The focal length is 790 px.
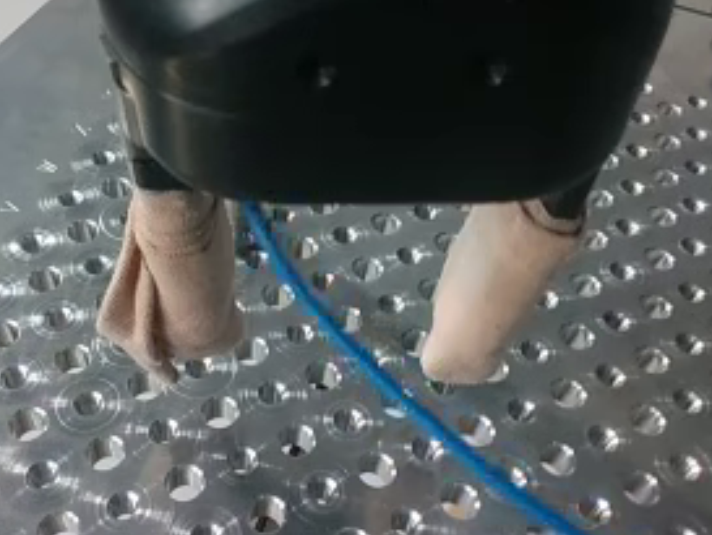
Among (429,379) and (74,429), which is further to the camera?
(429,379)

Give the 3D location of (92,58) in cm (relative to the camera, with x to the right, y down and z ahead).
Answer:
(-9.4, -7.5, 27.9)

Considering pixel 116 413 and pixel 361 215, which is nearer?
pixel 116 413

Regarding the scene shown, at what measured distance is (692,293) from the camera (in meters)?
0.24

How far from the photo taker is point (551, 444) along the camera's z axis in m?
0.20

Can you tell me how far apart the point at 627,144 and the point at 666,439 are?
11.9cm

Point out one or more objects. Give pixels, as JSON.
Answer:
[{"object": "blue cable", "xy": [361, 358]}]

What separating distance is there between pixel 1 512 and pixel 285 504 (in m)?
0.06

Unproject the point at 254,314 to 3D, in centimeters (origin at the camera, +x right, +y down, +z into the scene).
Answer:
(-2.8, 1.3, 21.3)

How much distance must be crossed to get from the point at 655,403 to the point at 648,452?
1.6cm

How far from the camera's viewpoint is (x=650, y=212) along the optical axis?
0.27 m

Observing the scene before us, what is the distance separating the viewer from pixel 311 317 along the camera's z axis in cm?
21.5

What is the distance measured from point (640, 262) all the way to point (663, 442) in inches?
2.46

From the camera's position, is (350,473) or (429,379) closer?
(350,473)

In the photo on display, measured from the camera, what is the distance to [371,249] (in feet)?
0.77

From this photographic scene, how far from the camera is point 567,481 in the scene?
0.19m

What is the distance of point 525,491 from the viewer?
0.19 metres

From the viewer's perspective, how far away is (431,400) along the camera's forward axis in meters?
0.20
